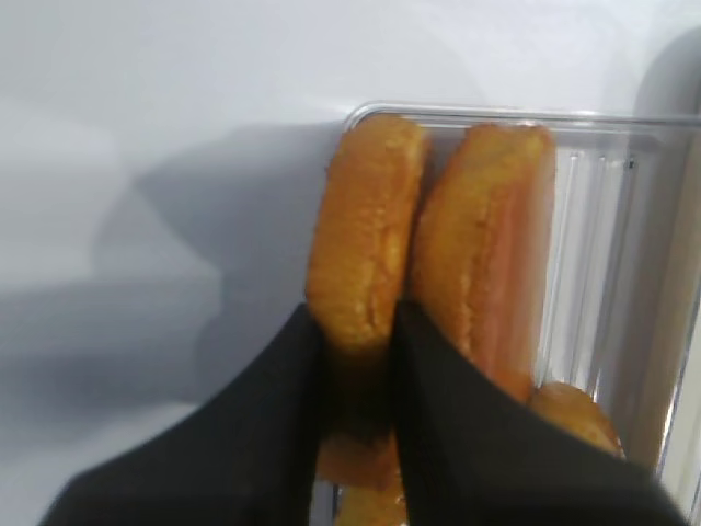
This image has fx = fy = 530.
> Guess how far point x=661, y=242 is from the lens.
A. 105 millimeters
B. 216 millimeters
B. 216 millimeters
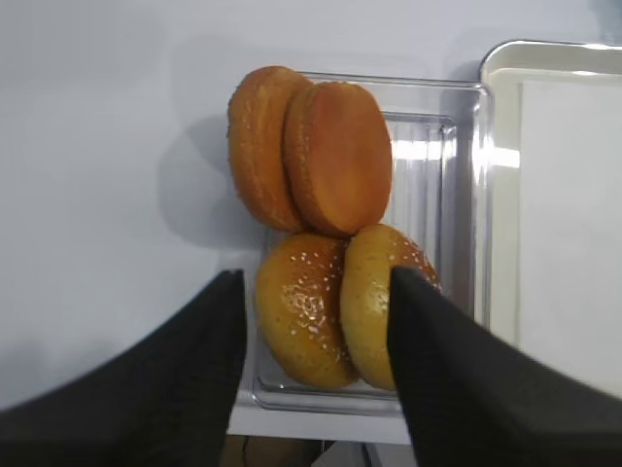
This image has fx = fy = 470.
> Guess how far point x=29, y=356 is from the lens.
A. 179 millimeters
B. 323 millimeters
B. 323 millimeters
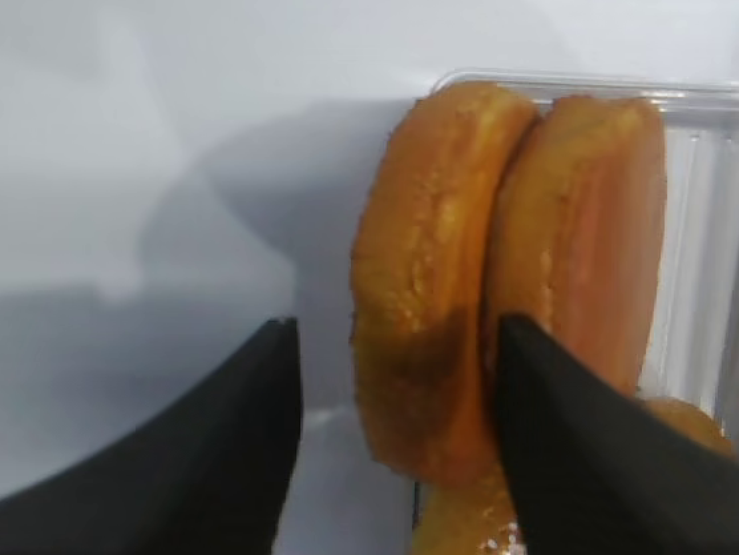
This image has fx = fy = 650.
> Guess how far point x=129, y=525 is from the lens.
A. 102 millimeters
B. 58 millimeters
B. 58 millimeters
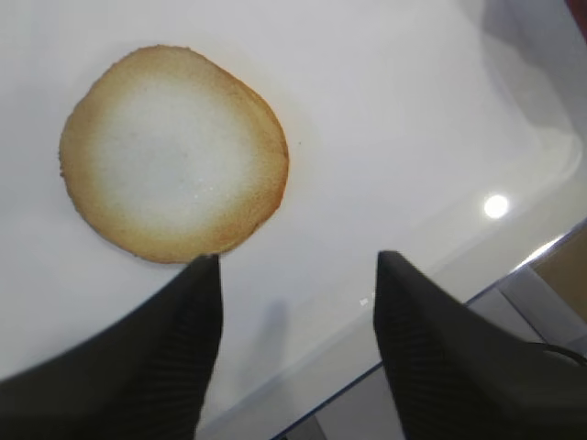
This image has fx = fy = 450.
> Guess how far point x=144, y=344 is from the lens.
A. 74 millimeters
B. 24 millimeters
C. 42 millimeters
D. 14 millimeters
A. 74 millimeters
